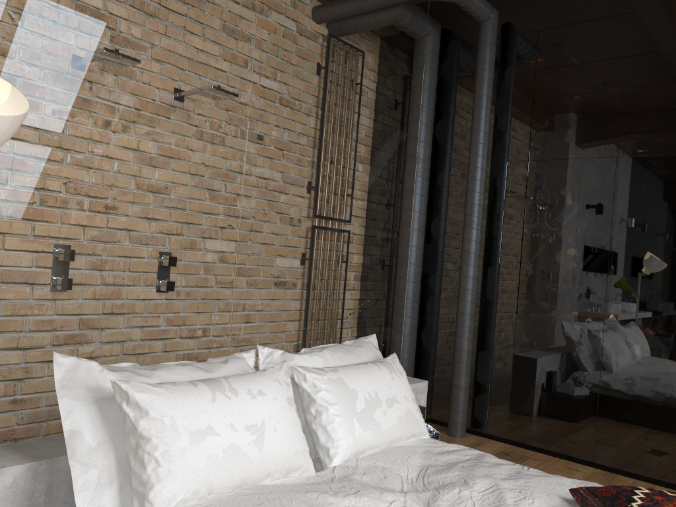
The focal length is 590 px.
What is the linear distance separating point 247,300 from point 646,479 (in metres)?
2.73

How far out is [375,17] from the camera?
10.8 feet

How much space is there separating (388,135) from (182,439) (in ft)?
7.45

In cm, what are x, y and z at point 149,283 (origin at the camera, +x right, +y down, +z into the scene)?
(-74, 12, 229)

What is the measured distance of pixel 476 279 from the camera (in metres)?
4.17

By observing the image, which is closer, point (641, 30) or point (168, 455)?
point (168, 455)

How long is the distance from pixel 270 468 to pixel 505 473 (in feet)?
3.05

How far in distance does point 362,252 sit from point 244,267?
2.90 feet

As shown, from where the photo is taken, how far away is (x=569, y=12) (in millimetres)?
4055

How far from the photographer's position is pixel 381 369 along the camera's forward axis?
8.71 feet

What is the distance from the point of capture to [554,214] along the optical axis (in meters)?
4.03

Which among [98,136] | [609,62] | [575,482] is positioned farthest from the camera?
[609,62]

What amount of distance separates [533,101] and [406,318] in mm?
1828

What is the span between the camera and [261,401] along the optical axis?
79.3 inches

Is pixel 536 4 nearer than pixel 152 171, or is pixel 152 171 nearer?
pixel 152 171

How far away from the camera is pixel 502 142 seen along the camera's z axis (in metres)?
4.31

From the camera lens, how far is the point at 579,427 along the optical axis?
384 centimetres

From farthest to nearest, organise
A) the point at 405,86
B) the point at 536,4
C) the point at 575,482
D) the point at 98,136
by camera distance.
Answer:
the point at 536,4, the point at 405,86, the point at 575,482, the point at 98,136

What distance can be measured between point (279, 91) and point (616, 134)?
91.8 inches

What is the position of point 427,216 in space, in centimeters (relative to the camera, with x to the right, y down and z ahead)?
(71, -30, 468)

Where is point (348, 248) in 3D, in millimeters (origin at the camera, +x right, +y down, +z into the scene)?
(56, -27, 3231)

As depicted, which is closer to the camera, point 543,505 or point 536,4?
point 543,505

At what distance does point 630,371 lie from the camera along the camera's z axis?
3673mm
